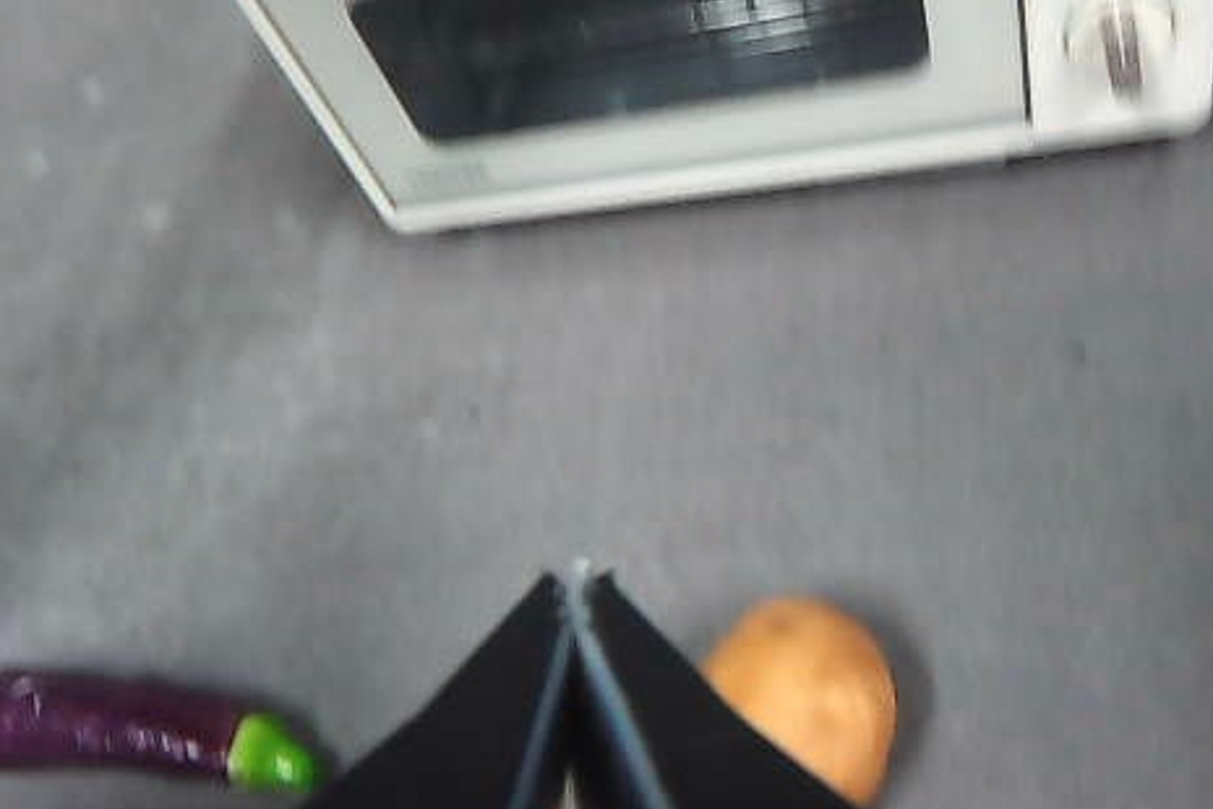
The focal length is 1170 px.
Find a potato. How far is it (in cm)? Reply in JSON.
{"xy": [804, 674], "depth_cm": 34.9}
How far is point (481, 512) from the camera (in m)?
0.485
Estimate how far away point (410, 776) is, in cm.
8.5
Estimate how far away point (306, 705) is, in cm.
45.8
